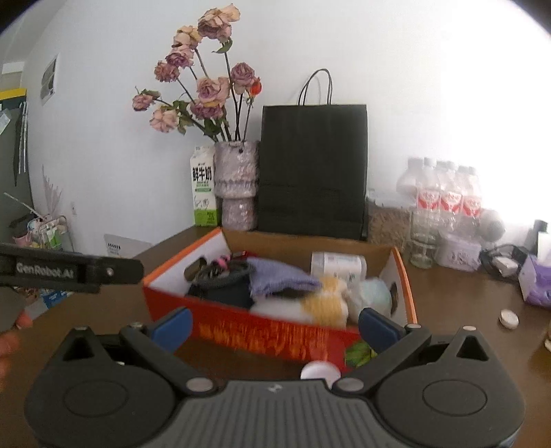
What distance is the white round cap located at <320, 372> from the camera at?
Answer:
24.2 cm
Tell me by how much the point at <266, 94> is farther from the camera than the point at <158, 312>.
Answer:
31.2 cm
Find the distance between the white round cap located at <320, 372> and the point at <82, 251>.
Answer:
171.7 cm
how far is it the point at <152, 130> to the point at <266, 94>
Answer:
48.1 cm
